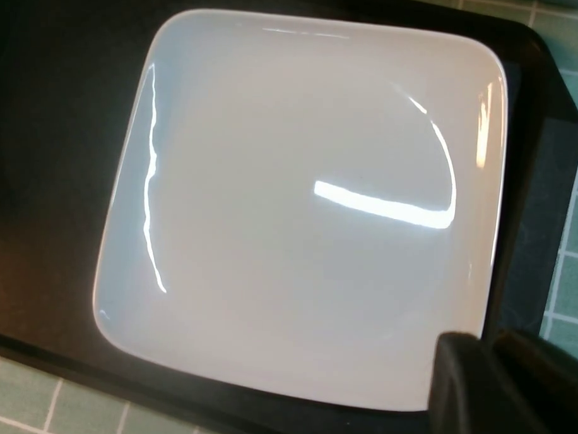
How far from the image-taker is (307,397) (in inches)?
13.44

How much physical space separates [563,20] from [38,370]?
0.420 meters

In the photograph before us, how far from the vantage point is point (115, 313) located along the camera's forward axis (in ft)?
1.139

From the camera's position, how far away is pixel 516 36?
38.9 centimetres

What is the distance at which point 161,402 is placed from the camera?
351 millimetres

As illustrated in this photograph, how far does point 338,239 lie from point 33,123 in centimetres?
23.1

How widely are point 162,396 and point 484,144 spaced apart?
0.258 meters

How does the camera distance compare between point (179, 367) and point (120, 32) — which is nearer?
point (179, 367)

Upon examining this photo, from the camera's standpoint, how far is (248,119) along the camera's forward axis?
0.386 meters

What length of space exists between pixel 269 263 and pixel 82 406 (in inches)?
5.88

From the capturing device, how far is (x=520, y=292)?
0.331 metres

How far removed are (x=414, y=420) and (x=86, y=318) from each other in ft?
0.704

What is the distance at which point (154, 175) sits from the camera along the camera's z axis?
1.228 feet

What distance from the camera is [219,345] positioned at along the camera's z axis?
35.2 centimetres

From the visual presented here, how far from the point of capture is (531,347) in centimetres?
9.9

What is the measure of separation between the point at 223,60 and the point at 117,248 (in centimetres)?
14.4

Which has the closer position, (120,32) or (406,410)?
(406,410)

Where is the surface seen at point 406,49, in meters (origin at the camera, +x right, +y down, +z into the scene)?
(0.077, -0.110, 0.383)

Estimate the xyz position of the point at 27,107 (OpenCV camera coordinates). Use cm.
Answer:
(-18.7, -7.8, 40.7)

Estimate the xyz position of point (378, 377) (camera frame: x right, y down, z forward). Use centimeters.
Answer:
(5.3, 9.5, 34.1)
